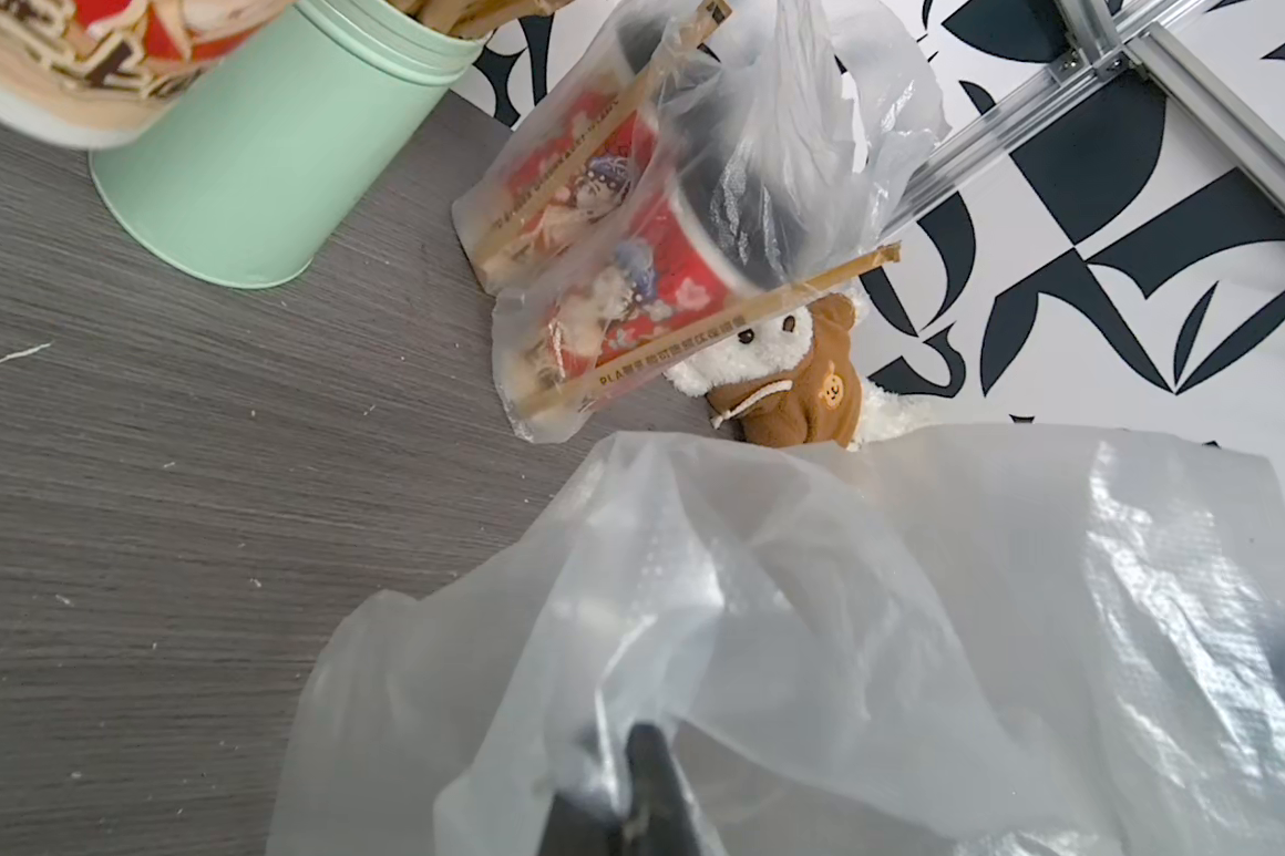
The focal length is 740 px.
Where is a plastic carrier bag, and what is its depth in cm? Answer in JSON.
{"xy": [705, 173], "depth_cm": 35.3}
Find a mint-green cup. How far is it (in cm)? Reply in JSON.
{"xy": [268, 150], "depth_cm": 29.1}
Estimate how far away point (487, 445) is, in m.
0.418
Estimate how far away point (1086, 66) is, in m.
0.738
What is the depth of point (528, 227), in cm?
42.7
